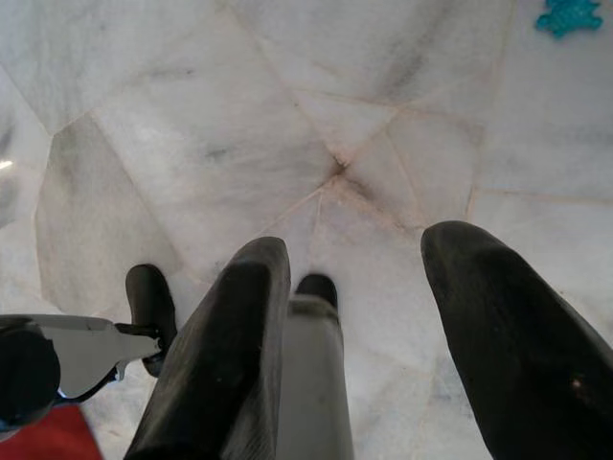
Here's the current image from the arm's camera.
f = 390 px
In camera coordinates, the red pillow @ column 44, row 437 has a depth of 63.0 centimetres.
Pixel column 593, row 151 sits 62.5 centimetres from the camera.
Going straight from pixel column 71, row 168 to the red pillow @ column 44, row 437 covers 46.0 centimetres.
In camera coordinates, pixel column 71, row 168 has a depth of 71.3 centimetres.
